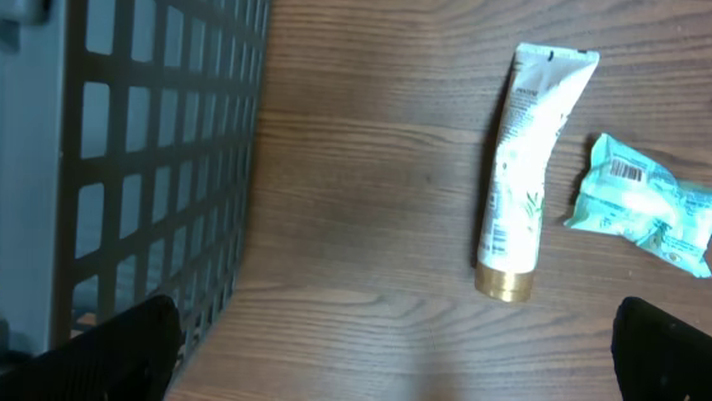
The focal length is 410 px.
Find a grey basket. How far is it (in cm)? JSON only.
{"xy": [122, 89], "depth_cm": 15.6}
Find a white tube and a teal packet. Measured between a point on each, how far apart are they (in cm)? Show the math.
White tube: pixel (553, 70), depth ≈ 31.0 cm
Teal packet: pixel (649, 208), depth ≈ 32.2 cm
Offset in the image plane ≈ 13.2 cm
Depth offset = 32.2 − 31.0 = 1.2 cm
Straight-line distance = √(offset in the image plane² + depth offset²) = √(13.2² + 1.2²) = 13.3 cm
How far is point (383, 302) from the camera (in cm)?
39.2
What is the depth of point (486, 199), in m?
0.373
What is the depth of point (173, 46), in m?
0.190
